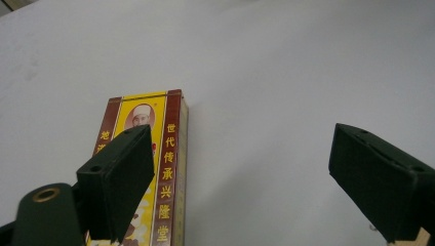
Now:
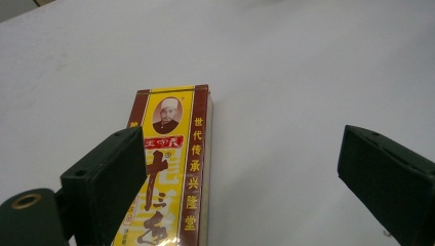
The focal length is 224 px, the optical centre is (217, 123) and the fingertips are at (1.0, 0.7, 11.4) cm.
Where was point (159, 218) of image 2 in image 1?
[131, 230]
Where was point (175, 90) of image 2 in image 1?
[148, 97]
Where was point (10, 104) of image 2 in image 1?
out of view
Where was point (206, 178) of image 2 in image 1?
[181, 186]
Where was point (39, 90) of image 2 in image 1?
[8, 102]
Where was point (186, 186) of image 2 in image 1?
[158, 195]
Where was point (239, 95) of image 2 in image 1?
[214, 98]
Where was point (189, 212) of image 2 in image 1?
[161, 222]
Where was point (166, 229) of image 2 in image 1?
[138, 241]
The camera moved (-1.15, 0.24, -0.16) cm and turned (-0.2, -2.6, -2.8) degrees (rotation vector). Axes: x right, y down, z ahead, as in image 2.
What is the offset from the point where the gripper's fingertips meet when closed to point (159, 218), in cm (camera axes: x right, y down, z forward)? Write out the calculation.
In image 1: (131, 230)
Lens distortion: small
With the camera's turn undone = (131, 230) rotated by (0.2, 2.6, 2.8) degrees = (138, 223)
Parallax in x = 138 − 159 = -21 px
Pixels from centre = 138 − 217 = -79 px
Depth = (focal length × move right − pixels from centre × move ahead) / parallax = (224 × (-1.15) − (-79) × (-0.16)) / (-21) = (-257.6 − 12.64) / (-21) = -270.24 / (-21) = 12.9 cm
Right of the camera = (x − centre x) × depth / focal length = (159 − 217) × 12.9 / 224 = -3.3 cm
Down from the camera = (y − centre y) × depth / focal length = (218 − 123) × 12.9 / 224 = 5.5 cm
Offset = (right, down, depth) − fingertips = (-3.3, 5.5, 12.9) − (1.0, 0.7, 11.4) = (-4.3, 4.8, 1.5) cm
Is that point where the fingertips would close? no
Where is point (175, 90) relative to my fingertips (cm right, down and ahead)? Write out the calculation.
In image 1: (148, 97)
Lens distortion: small
With the camera's turn undone = (148, 97) rotated by (0.2, 2.6, 2.8) degrees = (160, 93)
Parallax in x = 160 − 175 = -15 px
Pixels from centre = 160 − 217 = -57 px
Depth = (focal length × move right − pixels from centre × move ahead) / parallax = (224 × (-1.15) − (-57) × (-0.16)) / (-15) = (-257.6 − 9.12) / (-15) = -266.72 / (-15) = 17.8 cm
Right of the camera = (x − centre x) × depth / focal length = (175 − 217) × 17.8 / 224 = -3.3 cm
Down from the camera = (y − centre y) × depth / focal length = (90 − 123) × 17.8 / 224 = -2.6 cm
Offset = (right, down, depth) − fingertips = (-3.3, -2.6, 17.8) − (1.0, 0.7, 11.4) = (-4.3, -3.3, 6.4) cm
Is that point where the fingertips would close? no
